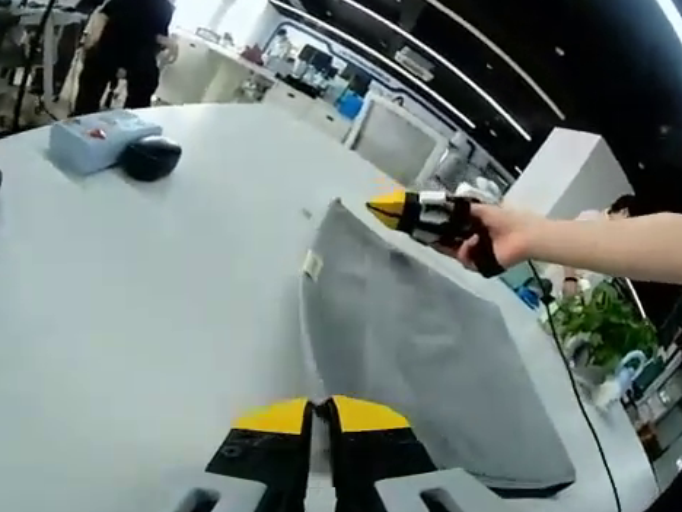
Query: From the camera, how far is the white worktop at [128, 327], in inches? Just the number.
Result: 5.1
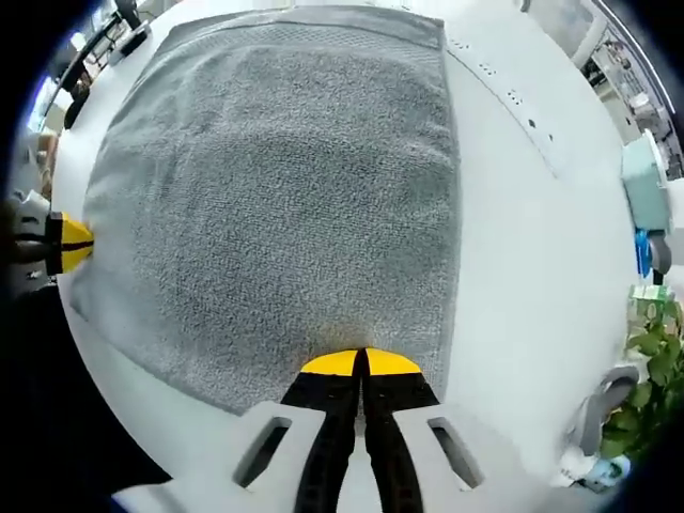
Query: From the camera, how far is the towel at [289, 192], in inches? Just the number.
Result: 4.6
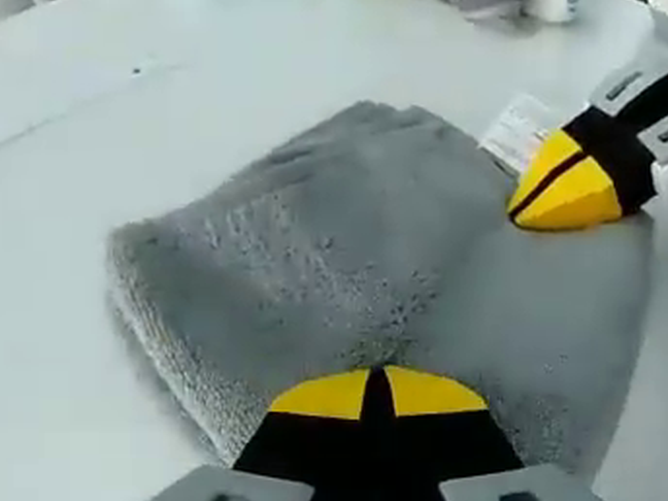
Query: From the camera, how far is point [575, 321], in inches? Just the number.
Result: 5.3
